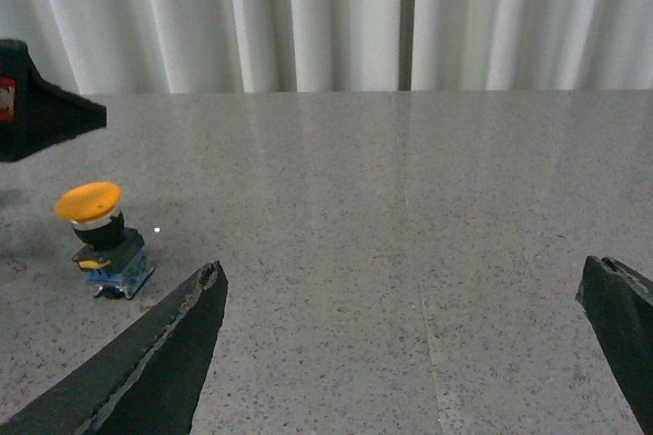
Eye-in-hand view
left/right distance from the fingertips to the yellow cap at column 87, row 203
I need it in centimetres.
Left by 18.2 cm.
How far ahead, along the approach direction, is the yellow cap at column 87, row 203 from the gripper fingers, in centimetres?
Approximately 15.9 cm.
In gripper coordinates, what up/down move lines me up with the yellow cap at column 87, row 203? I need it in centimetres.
Down by 8.8 cm.
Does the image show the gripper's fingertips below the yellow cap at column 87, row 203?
Yes.
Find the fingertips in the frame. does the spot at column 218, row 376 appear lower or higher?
Lower.
